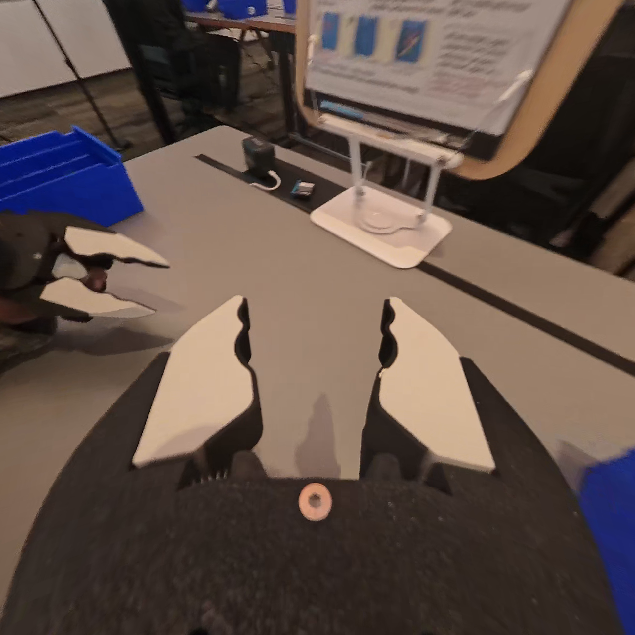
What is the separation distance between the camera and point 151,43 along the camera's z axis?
183.5 centimetres

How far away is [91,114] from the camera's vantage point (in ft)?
9.739

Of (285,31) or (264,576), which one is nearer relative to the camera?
(264,576)

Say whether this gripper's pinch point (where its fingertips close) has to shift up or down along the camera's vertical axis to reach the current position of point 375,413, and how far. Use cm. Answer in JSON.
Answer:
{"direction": "down", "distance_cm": 3.6}

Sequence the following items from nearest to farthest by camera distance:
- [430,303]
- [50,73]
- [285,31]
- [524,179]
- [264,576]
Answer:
1. [264,576]
2. [430,303]
3. [524,179]
4. [285,31]
5. [50,73]

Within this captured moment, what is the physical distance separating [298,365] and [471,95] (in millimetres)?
352

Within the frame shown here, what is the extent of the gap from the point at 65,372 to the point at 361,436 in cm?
37.2

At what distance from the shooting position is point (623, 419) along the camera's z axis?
0.954 feet

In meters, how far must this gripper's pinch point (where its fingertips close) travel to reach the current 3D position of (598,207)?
2.575

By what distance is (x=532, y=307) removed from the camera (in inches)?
15.02

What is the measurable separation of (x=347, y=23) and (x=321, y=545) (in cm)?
47.4

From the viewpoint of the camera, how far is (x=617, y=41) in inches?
23.87

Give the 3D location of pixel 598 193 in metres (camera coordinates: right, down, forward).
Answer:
(0.934, -0.413, 0.886)

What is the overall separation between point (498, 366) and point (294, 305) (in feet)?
0.906

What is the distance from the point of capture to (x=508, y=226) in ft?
3.567

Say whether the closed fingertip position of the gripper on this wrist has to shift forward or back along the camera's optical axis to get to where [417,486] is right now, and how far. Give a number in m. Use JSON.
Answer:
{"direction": "back", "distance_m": 0.092}

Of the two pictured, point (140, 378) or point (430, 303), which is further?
point (430, 303)

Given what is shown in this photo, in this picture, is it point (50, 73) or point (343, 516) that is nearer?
point (343, 516)

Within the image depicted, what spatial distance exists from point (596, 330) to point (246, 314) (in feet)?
1.546

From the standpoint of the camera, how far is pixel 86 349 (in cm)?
35.4

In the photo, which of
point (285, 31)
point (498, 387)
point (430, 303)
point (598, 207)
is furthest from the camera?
point (598, 207)

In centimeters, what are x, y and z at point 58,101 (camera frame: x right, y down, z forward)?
(-313.1, -261.6, 321.9)

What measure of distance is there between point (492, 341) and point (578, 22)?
0.997ft

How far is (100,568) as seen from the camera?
1.62 inches

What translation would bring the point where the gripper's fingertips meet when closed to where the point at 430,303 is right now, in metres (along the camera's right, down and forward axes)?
(0.166, -0.011, 0.247)

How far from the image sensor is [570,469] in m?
0.264

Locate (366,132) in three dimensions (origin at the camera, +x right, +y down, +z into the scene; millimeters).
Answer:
(66, -250, 360)
